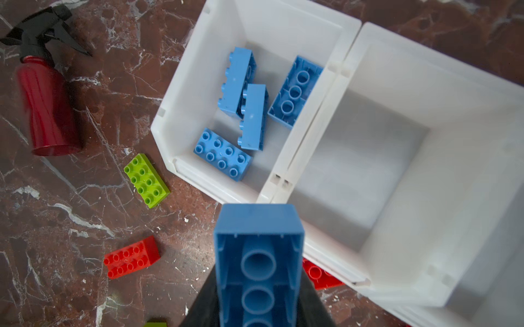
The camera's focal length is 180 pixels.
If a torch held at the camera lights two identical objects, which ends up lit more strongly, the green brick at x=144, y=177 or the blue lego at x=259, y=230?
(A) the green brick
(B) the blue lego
(B)
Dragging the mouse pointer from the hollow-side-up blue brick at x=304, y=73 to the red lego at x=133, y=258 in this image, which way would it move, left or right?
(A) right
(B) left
(B)
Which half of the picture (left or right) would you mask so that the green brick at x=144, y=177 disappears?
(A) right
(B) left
(B)
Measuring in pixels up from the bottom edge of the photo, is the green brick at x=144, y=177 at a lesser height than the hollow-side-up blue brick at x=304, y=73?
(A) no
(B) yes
(B)
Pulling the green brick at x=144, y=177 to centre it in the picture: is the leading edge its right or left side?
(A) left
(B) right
(B)
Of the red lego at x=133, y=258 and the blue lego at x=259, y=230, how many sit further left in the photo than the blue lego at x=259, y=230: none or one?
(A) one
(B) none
(A)
